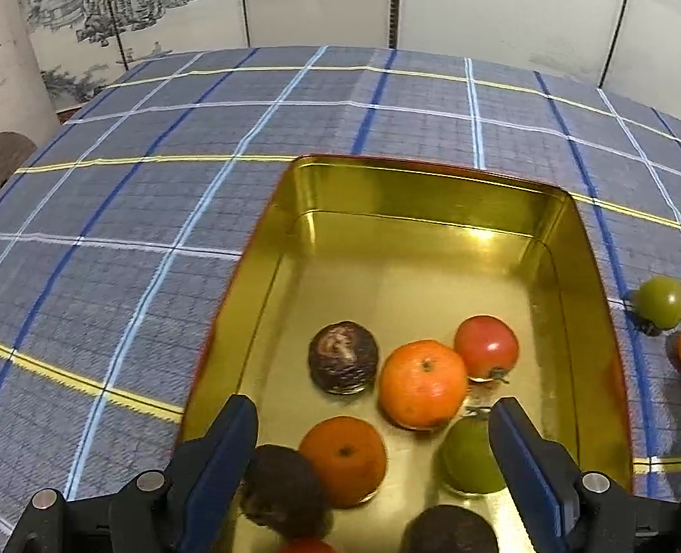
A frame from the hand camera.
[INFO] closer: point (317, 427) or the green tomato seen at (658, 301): point (317, 427)
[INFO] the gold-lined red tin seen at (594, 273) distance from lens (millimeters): 171
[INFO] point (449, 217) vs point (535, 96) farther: point (535, 96)
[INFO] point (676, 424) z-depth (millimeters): 156
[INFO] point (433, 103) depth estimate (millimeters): 381
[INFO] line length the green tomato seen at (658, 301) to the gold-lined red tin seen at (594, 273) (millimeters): 66
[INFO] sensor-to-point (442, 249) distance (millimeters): 245
